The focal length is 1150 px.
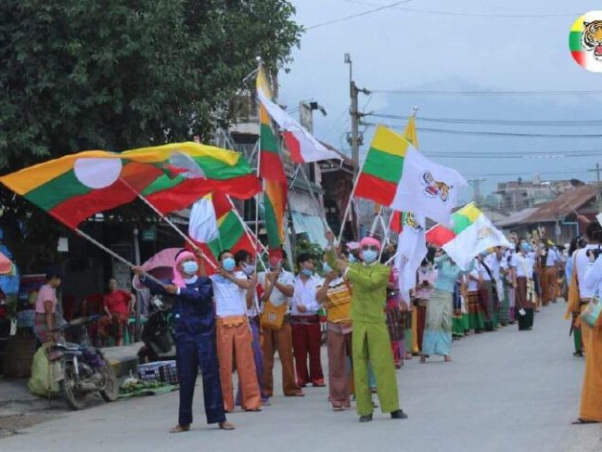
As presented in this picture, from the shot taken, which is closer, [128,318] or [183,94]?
[183,94]

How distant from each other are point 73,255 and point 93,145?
430 inches

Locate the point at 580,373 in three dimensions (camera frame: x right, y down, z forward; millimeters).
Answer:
(3755, 1984, 15492)

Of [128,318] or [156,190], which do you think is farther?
[128,318]

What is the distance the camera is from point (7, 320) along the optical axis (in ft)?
55.4

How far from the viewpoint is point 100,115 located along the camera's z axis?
16082 millimetres

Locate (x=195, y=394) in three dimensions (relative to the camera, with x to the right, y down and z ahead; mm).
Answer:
(-1439, 2297, 15619)

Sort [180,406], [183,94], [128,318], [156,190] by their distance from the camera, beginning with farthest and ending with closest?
1. [128,318]
2. [183,94]
3. [156,190]
4. [180,406]

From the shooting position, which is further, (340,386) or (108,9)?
(108,9)

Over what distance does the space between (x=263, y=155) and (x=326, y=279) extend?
2391 millimetres

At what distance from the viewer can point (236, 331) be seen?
13.0 m

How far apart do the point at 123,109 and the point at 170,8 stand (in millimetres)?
1657

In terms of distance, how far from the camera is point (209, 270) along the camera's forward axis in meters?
14.4

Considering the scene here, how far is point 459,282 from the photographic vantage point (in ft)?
77.4

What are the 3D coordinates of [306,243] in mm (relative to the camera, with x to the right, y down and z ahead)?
(120, 380, 24784)

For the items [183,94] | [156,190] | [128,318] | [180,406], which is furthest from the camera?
[128,318]

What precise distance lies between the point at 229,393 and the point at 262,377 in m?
1.22

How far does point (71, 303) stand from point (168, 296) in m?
14.1

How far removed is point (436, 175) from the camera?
14056 mm

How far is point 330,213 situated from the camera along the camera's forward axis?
45639 millimetres

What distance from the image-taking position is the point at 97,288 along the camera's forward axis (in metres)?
27.1

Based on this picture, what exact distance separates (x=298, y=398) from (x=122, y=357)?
20.3 feet

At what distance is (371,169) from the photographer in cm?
1382
